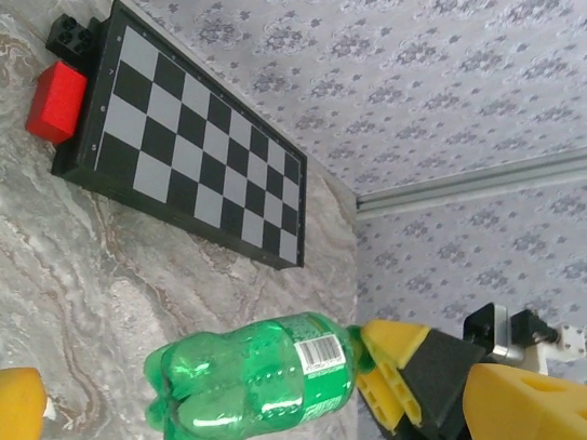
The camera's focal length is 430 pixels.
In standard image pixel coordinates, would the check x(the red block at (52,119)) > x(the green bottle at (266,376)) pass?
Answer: no
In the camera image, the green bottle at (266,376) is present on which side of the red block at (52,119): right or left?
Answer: right
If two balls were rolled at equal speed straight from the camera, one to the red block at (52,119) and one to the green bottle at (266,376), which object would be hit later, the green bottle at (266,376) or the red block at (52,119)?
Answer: the red block
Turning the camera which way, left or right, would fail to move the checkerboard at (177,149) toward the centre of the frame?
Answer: right
